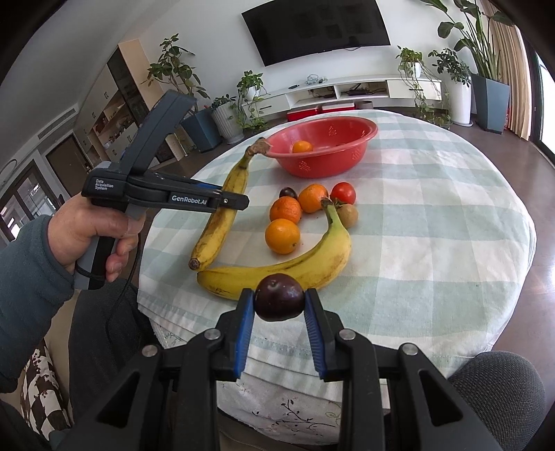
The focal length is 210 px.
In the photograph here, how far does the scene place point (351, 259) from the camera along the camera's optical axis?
19.4cm

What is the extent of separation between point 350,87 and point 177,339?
231.0 centimetres

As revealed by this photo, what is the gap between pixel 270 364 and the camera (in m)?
0.14

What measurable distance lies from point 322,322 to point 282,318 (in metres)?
0.03

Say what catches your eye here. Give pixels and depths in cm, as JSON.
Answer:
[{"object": "dark plum", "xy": [279, 297], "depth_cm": 10.5}]

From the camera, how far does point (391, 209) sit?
0.22m

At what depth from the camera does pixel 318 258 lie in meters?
0.16

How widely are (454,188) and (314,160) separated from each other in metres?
0.20

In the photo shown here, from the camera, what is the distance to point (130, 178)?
129 mm

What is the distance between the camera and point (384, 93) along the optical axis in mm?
1425

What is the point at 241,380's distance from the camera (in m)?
0.14

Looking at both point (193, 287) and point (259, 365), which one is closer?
point (259, 365)

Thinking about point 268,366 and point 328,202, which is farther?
point 328,202

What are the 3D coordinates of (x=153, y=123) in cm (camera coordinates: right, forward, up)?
(-9.9, 12.8, 9.3)

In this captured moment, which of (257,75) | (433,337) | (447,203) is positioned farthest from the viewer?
(257,75)

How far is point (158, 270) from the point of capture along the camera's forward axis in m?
0.28

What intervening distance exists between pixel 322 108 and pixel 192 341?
7.632 ft

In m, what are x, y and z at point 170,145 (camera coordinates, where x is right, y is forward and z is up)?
(-1.565, 2.567, 1.381)
